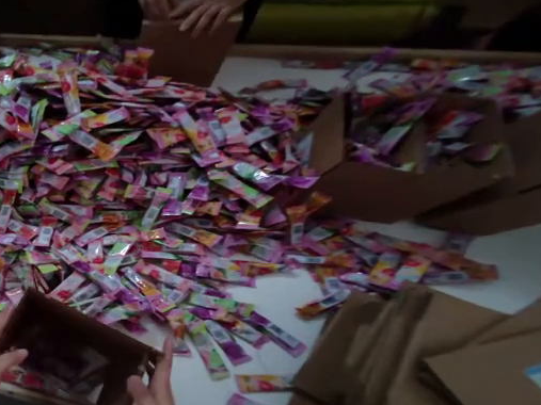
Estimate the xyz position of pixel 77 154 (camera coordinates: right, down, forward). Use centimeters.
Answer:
(-29.7, -13.9, 58.7)

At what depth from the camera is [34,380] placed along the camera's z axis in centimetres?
42.7

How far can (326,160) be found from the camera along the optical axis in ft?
2.435

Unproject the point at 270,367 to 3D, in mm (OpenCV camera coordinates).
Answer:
(27, 364, 635)

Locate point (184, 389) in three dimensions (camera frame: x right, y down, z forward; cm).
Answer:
(-9.3, 40.6, 54.6)

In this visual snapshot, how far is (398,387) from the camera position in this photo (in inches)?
20.63

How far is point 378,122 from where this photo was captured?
0.832 m

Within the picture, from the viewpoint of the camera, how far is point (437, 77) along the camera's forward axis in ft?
3.800

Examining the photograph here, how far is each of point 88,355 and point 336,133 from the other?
0.640m

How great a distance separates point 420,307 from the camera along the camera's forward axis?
2.039 feet

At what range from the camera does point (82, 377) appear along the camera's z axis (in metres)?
0.470

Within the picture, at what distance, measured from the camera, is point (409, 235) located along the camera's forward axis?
0.922 metres

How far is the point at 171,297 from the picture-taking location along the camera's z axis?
1.995 ft
